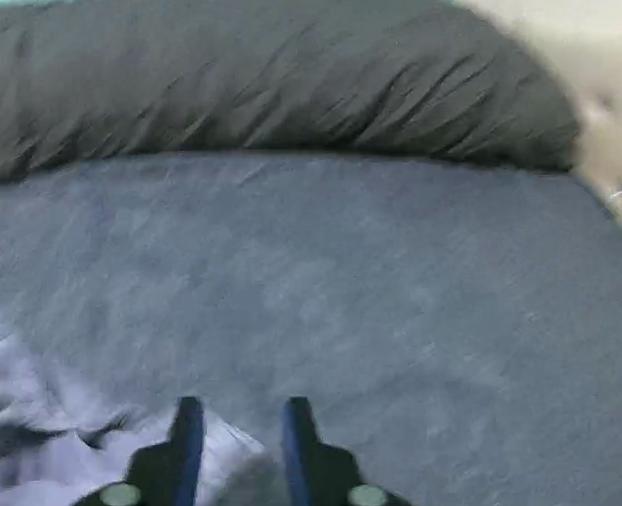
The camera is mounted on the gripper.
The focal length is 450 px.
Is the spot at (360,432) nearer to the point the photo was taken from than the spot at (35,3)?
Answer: yes
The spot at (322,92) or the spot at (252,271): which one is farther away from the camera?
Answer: the spot at (322,92)
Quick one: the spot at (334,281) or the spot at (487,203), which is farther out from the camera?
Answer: the spot at (487,203)
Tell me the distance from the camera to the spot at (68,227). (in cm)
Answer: 38.6 cm
